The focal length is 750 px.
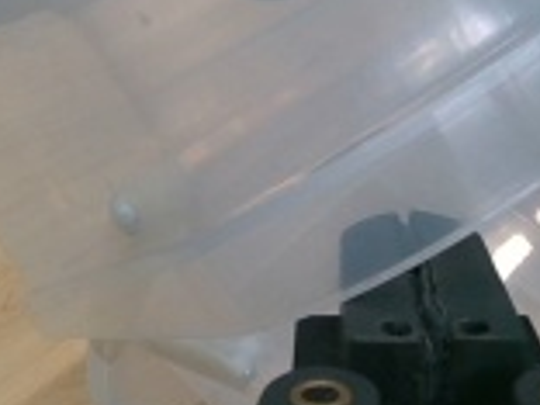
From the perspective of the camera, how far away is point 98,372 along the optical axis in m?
0.318

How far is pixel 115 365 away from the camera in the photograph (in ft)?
1.070

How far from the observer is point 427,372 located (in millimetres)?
81

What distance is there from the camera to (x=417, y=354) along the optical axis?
80mm

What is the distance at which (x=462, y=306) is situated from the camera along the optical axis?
85mm

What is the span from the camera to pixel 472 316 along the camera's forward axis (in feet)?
0.271

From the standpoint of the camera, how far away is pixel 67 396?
12.61 inches

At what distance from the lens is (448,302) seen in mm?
86

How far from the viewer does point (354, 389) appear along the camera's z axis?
73 mm
